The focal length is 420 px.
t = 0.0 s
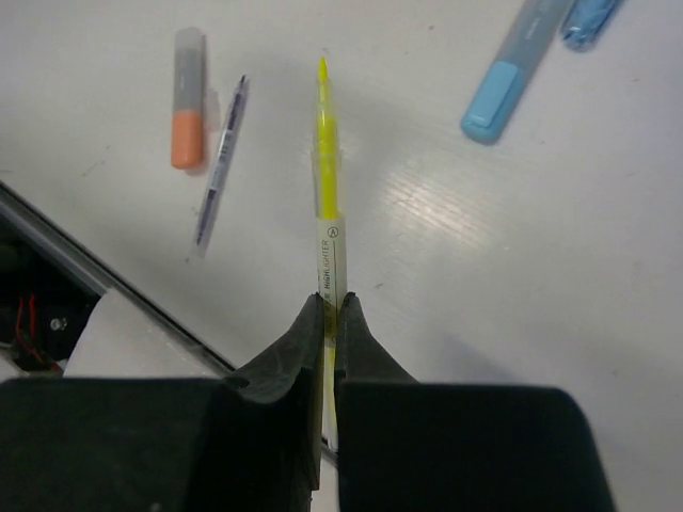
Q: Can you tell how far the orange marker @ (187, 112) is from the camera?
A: about 332 mm
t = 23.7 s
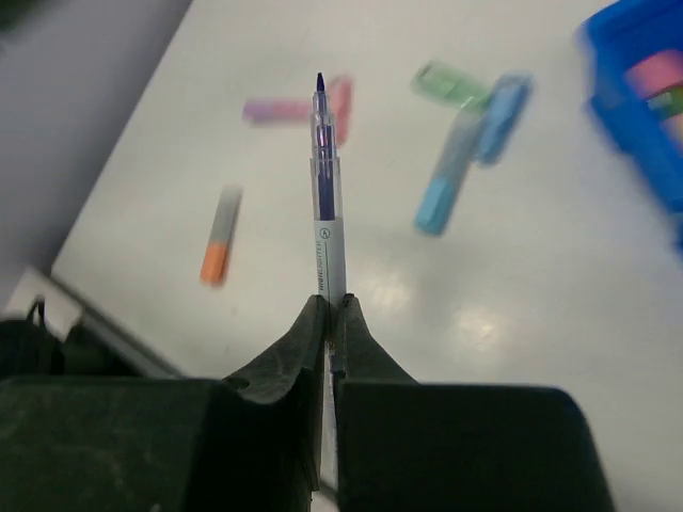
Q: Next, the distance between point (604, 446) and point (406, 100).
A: about 338 mm
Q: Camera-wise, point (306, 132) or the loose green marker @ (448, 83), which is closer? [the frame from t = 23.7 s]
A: the loose green marker @ (448, 83)
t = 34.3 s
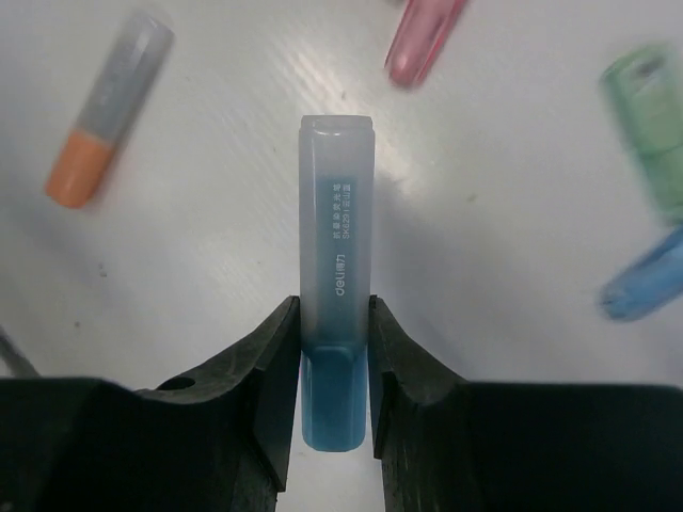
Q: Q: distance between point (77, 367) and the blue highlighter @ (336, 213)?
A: about 231 mm
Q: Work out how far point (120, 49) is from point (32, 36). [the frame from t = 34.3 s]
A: about 62 mm
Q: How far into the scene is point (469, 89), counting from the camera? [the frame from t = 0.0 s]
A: about 272 mm
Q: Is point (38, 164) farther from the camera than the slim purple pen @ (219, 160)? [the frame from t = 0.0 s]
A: yes
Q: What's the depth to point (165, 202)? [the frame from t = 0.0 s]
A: about 348 mm
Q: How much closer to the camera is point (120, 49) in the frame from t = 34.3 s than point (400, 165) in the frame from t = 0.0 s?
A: 62 mm
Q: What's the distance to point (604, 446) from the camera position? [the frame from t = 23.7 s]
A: about 263 mm
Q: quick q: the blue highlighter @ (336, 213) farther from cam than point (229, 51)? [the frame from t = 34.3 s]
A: no
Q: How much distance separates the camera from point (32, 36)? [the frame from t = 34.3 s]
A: about 236 mm
